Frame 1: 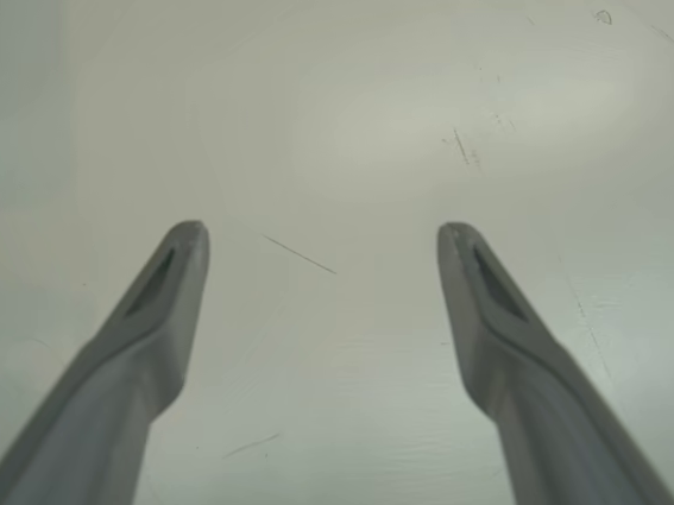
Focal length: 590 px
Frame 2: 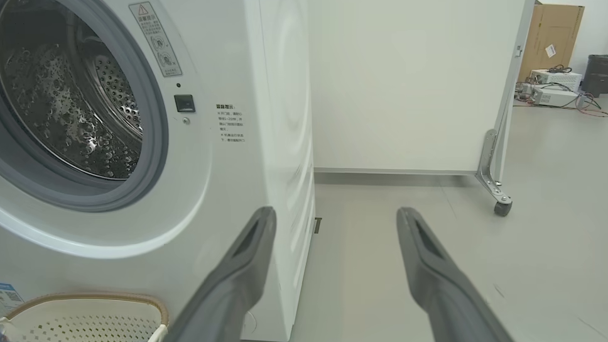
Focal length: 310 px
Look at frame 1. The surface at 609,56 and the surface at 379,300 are 34.3 cm apart.
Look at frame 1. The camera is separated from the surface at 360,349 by 40.5 cm.
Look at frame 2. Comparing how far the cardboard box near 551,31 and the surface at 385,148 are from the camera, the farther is the cardboard box near 551,31.
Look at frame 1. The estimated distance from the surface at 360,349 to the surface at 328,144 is 16.4 cm.
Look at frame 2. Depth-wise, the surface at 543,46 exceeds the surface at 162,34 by 216.8 cm.
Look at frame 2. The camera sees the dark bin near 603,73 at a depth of 227.0 cm.
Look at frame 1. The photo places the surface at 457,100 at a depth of 50.1 cm.
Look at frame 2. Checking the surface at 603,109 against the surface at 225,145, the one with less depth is the surface at 225,145.
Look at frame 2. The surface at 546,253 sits 74.3 cm from the camera.
